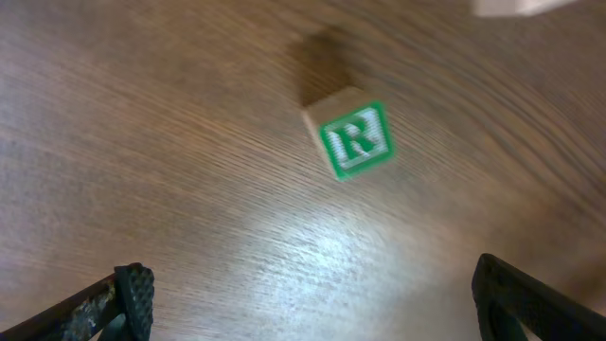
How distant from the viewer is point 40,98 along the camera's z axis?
0.13m

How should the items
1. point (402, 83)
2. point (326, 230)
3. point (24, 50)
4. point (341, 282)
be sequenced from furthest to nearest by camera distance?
1. point (341, 282)
2. point (326, 230)
3. point (402, 83)
4. point (24, 50)

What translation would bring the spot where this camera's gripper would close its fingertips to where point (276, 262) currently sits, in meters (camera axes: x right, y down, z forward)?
(-0.017, 0.025, 0.102)

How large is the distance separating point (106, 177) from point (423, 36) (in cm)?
17.3

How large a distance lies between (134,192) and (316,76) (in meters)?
0.11

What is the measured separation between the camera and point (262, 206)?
177mm

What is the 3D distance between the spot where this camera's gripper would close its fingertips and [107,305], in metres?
0.05

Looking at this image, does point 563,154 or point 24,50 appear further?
point 563,154

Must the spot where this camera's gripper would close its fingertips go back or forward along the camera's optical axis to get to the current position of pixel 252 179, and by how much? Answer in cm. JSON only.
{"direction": "forward", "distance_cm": 7.3}

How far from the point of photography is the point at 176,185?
16.1cm

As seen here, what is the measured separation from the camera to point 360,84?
0.16 metres

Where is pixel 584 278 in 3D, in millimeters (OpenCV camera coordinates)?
(259, 99, 281)

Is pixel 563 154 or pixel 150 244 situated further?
pixel 563 154

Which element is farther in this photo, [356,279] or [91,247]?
[356,279]

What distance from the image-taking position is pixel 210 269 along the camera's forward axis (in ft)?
0.62

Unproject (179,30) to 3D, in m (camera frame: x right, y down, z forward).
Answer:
(-0.053, -0.060, 0.131)

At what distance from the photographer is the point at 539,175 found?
8.37 inches

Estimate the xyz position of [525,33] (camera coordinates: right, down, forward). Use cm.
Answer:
(12.0, -7.4, 16.4)

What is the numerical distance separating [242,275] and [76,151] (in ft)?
0.38

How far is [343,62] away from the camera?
5.94 inches

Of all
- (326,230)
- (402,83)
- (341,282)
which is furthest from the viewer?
(341,282)

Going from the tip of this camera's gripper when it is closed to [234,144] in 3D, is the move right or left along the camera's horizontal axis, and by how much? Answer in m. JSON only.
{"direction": "left", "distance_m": 0.035}

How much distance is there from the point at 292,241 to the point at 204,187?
0.211 ft

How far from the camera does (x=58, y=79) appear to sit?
0.423 feet

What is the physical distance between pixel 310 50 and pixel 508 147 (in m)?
0.14

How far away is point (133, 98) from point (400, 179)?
15.0 centimetres

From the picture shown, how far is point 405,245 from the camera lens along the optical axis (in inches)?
8.47
